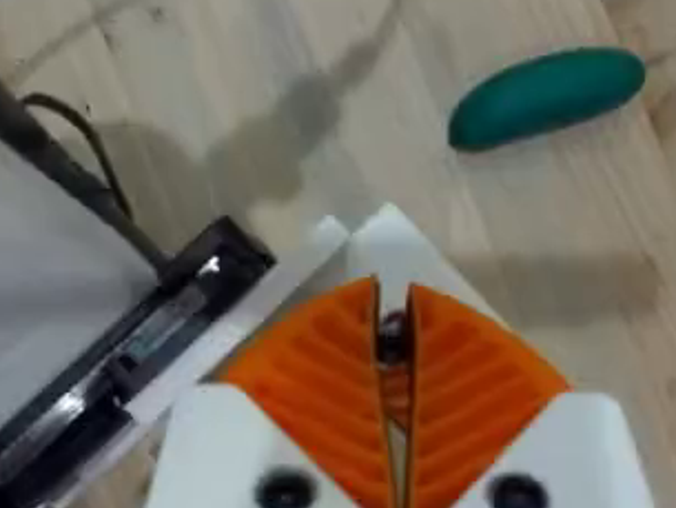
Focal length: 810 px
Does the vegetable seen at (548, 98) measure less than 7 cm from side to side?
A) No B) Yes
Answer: B
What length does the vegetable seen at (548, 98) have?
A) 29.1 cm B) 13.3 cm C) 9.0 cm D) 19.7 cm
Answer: C
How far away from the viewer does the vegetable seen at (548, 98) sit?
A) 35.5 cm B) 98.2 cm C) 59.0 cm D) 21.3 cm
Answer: A
